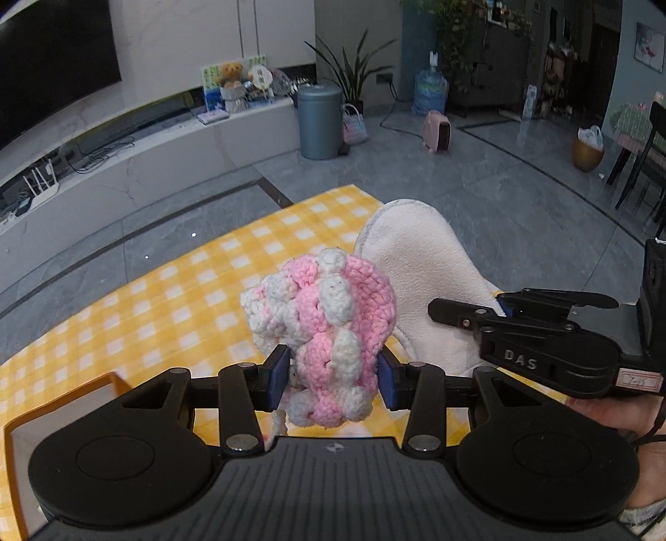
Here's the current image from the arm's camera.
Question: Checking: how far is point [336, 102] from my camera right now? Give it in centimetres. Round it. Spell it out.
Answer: one hundred forty-five centimetres

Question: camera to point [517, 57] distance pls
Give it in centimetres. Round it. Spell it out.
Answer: two hundred eleven centimetres

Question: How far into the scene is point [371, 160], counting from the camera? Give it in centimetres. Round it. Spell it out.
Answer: one hundred sixty-five centimetres

